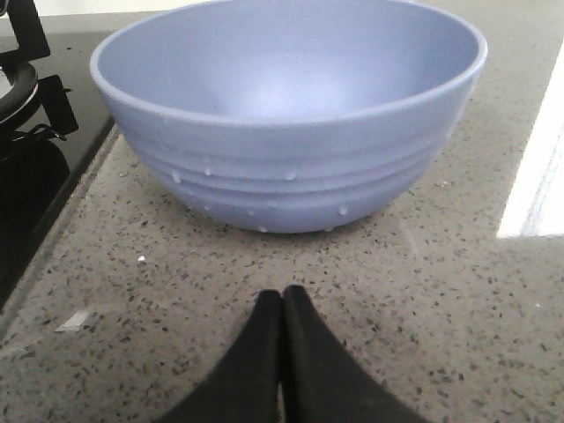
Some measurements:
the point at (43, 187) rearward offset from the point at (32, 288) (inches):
2
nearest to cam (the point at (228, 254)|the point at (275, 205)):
point at (275, 205)
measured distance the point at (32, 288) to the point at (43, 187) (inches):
3
